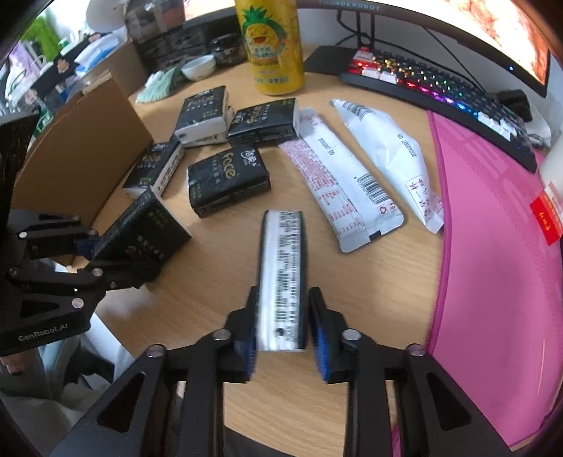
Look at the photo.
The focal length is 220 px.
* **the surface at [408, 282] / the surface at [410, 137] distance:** 11.0 cm.
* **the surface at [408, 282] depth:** 12.6 cm.
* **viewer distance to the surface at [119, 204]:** 19.7 cm.
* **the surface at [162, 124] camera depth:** 26.3 cm.
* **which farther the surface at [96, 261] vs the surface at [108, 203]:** The surface at [108, 203].
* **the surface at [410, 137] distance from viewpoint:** 14.0 cm.
